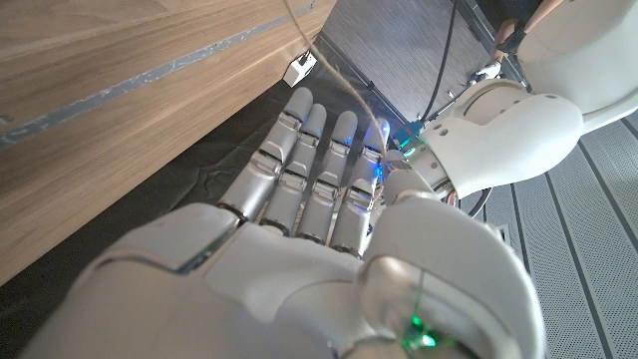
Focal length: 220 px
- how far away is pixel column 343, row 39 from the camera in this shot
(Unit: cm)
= 195.5
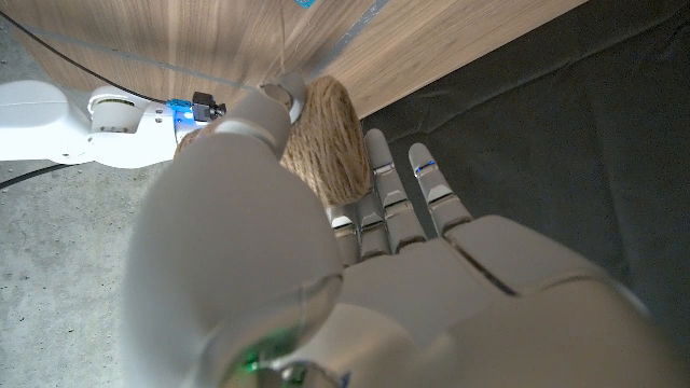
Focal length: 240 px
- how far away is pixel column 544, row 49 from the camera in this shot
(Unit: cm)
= 40.0
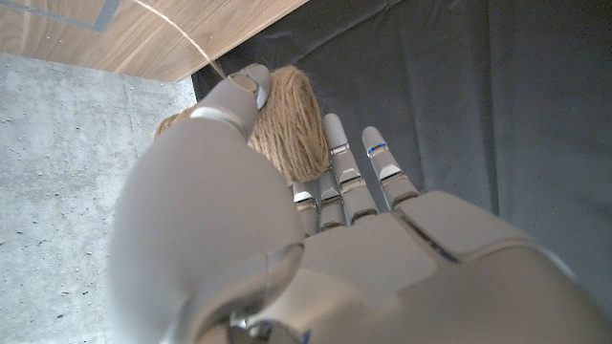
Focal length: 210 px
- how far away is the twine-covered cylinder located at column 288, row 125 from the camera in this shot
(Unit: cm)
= 11.5
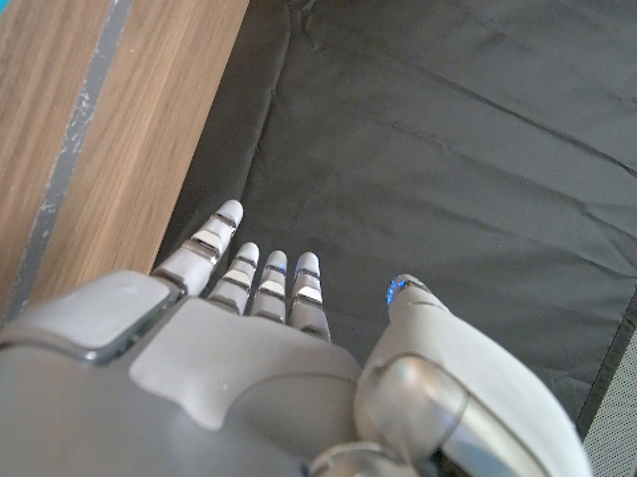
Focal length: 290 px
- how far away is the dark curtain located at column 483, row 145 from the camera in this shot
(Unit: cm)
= 52.6
